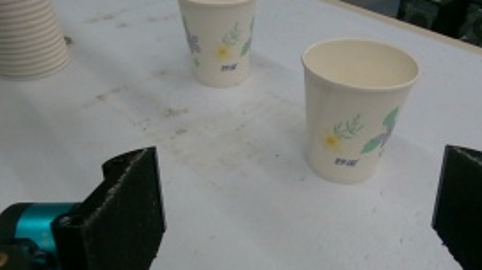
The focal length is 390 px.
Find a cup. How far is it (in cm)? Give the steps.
Position in the image: (361, 71)
Endpoints: (361, 39), (361, 180)
Size in the image = 180 - 39 = 141 px
Real size: about 9.6 cm
Distance from the camera = focal length * real size / size in the image = 390 * 9.6 / 141 = 26.6 cm
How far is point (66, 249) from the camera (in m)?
0.069
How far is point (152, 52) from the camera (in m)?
0.424
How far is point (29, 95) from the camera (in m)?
0.352
